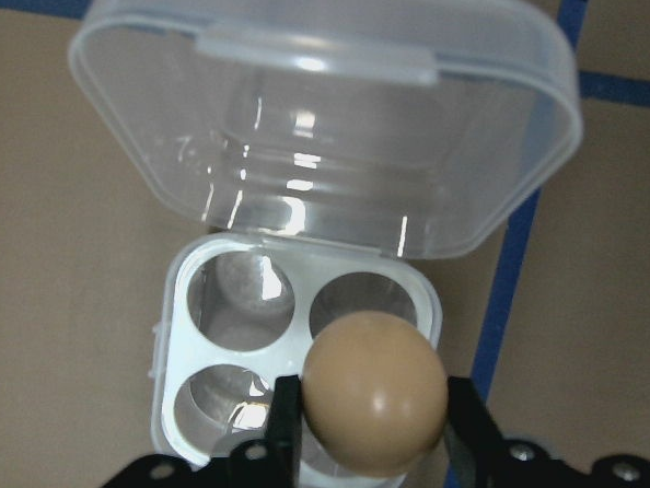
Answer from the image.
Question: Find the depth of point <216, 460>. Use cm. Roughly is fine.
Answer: 11

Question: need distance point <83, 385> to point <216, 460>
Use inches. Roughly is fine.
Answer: 6

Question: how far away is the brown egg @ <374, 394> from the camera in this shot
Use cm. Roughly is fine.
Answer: 13

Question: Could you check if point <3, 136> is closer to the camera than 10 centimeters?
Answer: No

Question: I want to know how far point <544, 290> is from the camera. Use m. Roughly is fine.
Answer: 0.22

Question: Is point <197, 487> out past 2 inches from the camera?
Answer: Yes

